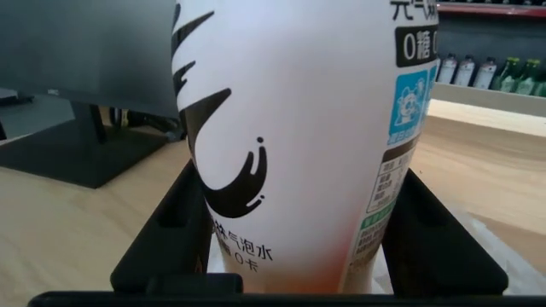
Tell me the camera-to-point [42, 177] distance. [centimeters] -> Maybe 40.9 cm.
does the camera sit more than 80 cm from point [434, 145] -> no
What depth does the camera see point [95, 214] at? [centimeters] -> Estimated at 35.0 cm.
